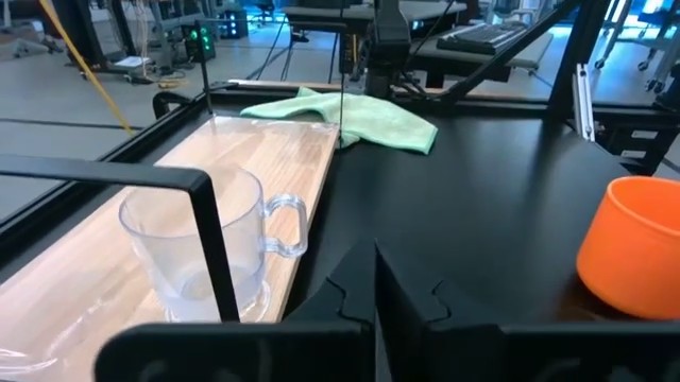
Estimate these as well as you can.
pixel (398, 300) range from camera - 7.3 cm
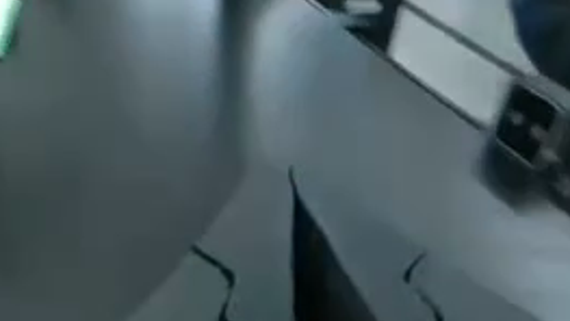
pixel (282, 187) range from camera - 9.6 cm
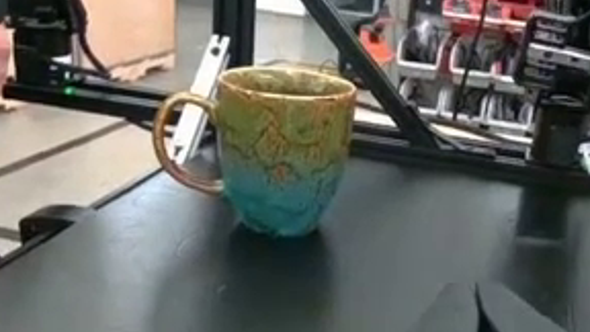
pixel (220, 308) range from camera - 42.0 cm
